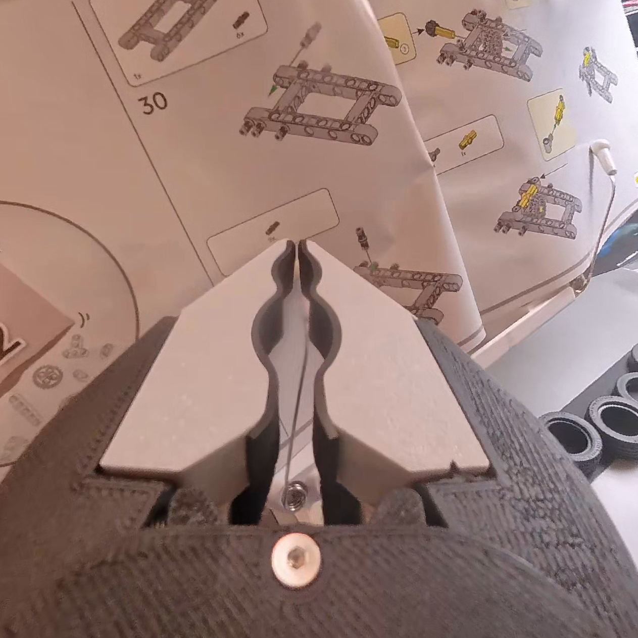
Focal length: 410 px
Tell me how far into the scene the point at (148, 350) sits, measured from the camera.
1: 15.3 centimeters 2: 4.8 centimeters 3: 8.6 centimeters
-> 3
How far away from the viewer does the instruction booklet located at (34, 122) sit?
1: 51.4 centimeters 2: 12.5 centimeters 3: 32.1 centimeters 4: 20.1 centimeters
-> 2
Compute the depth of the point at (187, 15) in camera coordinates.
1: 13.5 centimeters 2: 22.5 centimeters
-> 1
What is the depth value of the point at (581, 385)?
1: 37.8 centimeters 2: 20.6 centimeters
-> 1
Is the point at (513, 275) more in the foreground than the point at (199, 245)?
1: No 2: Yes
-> 1
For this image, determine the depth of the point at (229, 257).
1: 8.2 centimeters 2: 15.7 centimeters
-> 2
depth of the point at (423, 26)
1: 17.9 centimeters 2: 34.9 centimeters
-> 1
